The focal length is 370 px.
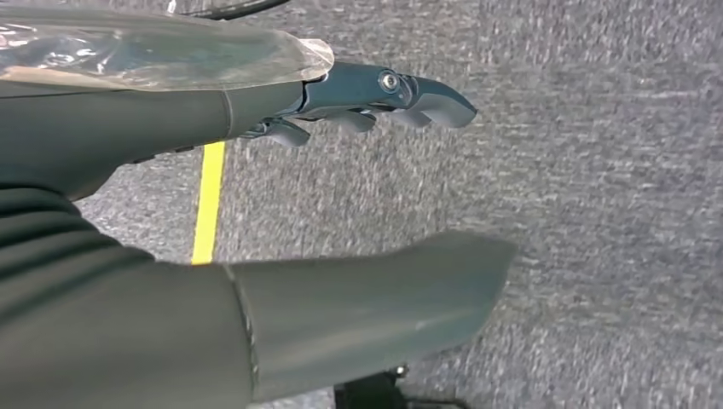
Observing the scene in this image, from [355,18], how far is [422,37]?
11.8cm

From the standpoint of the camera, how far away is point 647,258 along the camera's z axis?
48.2cm

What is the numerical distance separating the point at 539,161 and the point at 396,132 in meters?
0.211

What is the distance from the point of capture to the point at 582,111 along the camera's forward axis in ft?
1.639

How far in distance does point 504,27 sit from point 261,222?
496mm

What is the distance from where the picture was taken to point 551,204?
1.687ft

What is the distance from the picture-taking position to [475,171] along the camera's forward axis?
21.38 inches

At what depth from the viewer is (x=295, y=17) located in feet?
2.060

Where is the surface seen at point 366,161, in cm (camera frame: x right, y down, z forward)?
(0.4, -7.5, 59.2)

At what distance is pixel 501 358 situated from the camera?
0.539 meters

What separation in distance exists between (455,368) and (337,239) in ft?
0.892

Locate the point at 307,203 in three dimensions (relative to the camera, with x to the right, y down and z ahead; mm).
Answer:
(-96, -8, 625)

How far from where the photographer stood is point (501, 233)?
1.754 feet

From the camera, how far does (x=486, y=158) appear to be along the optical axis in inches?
21.18

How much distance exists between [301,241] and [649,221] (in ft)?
1.667

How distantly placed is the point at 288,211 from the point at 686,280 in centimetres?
57.9

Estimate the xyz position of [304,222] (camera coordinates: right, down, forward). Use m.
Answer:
(-0.100, 0.025, 0.627)

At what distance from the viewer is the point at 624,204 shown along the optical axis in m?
0.488
